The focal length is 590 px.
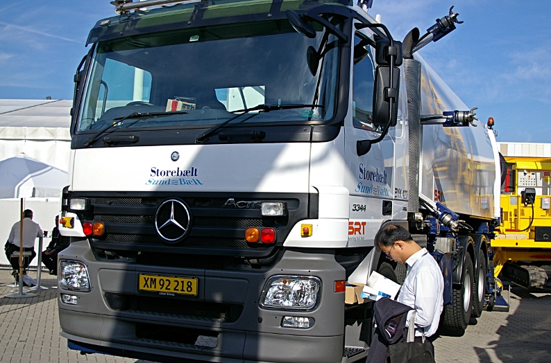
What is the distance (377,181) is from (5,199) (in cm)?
1333

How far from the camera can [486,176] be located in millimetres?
10274

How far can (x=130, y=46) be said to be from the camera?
520 centimetres

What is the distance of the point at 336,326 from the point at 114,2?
366cm

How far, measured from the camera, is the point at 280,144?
4215mm

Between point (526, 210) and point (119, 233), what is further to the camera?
point (526, 210)

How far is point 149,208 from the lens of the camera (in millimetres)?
4602

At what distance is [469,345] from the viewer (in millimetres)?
7553

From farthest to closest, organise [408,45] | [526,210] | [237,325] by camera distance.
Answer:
[526,210] > [408,45] > [237,325]

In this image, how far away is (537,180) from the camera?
14505 mm

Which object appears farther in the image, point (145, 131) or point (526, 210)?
point (526, 210)

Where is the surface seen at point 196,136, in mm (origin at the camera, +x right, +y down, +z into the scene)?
(-594, -338, 4481)

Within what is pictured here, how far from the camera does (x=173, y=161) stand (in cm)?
455

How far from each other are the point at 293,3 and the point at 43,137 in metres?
16.5

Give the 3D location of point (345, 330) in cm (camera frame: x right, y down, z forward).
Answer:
(52, 109, 430)

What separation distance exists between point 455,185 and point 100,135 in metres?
5.04

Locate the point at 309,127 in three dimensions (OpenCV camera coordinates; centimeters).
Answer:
(24, -38, 419)

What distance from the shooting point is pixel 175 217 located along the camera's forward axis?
4.48 m

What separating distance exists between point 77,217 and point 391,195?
2.74 m

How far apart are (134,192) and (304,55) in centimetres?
171

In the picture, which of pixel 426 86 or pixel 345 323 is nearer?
pixel 345 323

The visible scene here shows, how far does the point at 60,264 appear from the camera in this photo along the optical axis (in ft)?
16.4

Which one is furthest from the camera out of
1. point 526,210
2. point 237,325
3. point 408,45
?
point 526,210
